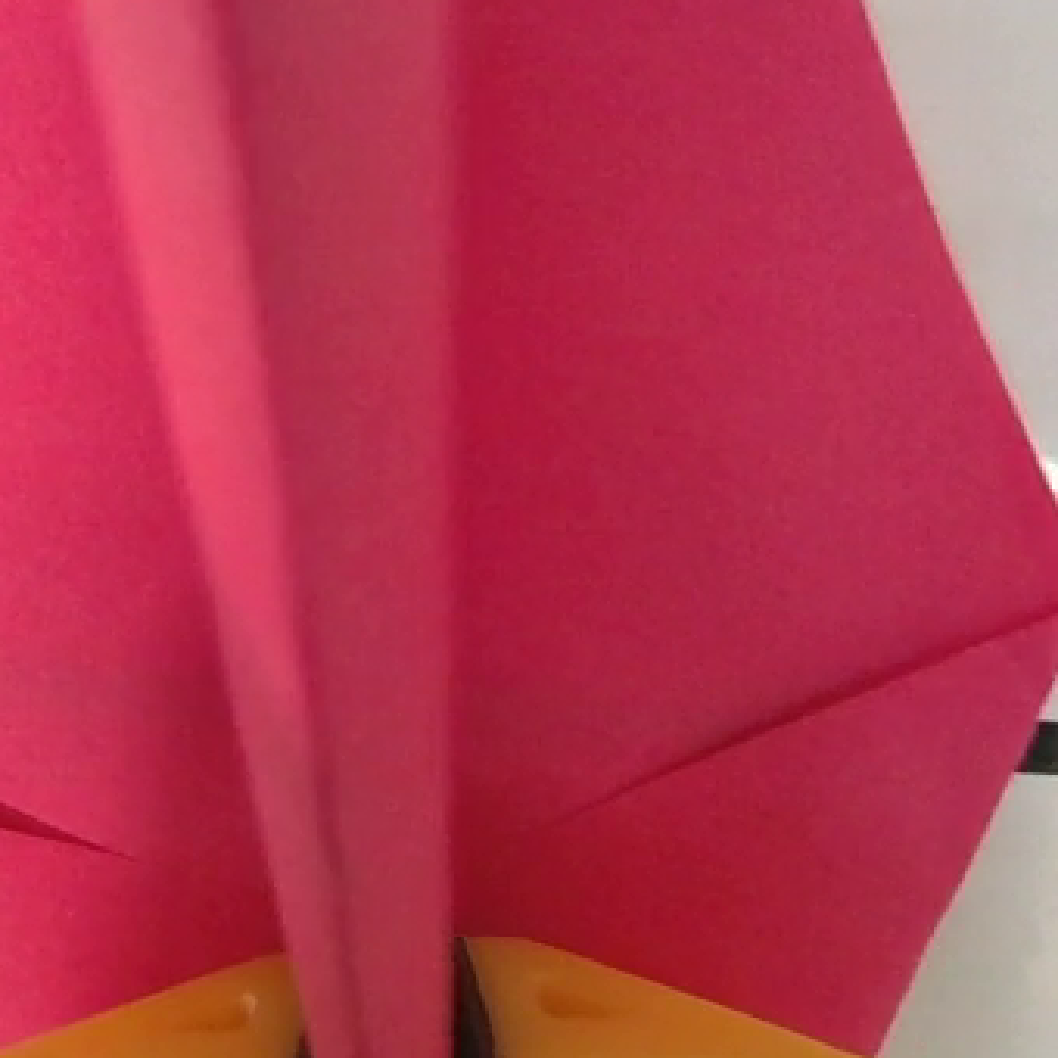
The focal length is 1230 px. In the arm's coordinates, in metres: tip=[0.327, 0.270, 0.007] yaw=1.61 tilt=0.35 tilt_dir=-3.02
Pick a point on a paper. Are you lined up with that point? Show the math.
Paper: pixel (384, 384)
Spot straight below the gripper: (393, 1005)
Offset right in the image ≈ 0.001 m
Offset up in the image ≈ 0.046 m
Image right, in the arm's axes = (cos(yaw), sin(yaw)) = (cos(1.61), sin(1.61)) = (-0.039, 0.999)
Image up, in the arm's axes = (-sin(yaw), cos(yaw)) = (-0.999, -0.039)
Move = offset right × image right + offset up × image up = 0.001 × (-0.039, 0.999) + 0.046 × (-0.999, -0.039) = (-0.046, -0.001) m
Target = tip + move = (0.327, 0.270) + (-0.046, -0.001) = (0.281, 0.269) m
Distance to move = √((-0.046)² + (-0.001)²) = 0.046 m
Lined up (within 0.02 m)? 0.046 ≥ 0.02, so no
